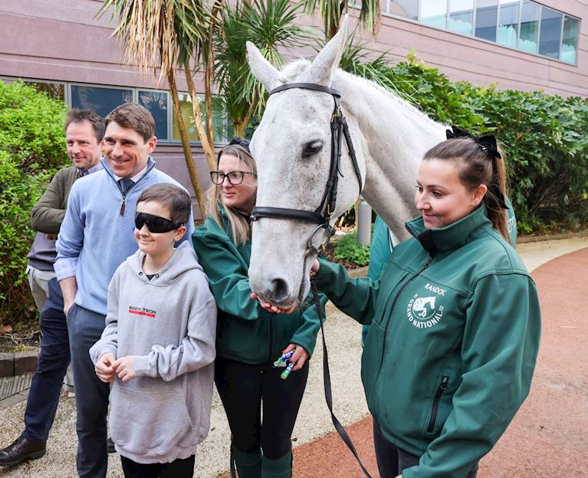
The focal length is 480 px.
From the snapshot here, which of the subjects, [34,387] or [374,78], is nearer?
[34,387]

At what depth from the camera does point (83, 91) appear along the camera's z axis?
8.54 m

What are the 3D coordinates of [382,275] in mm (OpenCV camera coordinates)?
(360, 146, 1931)

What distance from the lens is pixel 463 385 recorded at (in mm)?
1394

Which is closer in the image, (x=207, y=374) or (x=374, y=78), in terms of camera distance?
(x=207, y=374)

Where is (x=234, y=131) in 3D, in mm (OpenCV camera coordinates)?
(-1020, -1854, 8250)

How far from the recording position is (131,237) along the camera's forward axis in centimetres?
237

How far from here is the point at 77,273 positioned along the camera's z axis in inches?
98.4

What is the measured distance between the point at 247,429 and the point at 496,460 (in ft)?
6.31

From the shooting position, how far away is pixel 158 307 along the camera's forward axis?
6.68 ft

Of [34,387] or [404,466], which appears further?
[34,387]

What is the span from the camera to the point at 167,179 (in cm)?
256

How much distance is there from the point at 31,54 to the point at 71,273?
23.0 ft

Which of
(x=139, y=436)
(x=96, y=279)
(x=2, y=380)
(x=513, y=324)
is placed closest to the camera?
(x=513, y=324)

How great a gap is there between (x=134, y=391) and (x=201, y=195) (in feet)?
20.1

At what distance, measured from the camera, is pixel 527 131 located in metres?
10.3

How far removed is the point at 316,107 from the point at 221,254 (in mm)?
764

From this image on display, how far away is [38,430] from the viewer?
300 centimetres

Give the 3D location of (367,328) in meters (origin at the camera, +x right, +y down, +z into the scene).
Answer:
(0.35, 0.42, 2.26)

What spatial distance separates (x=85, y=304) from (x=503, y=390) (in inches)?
76.8

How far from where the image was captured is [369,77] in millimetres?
7203

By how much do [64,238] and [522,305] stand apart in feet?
7.16

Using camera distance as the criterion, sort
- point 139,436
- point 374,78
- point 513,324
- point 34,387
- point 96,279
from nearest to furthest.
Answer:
point 513,324 < point 139,436 < point 96,279 < point 34,387 < point 374,78
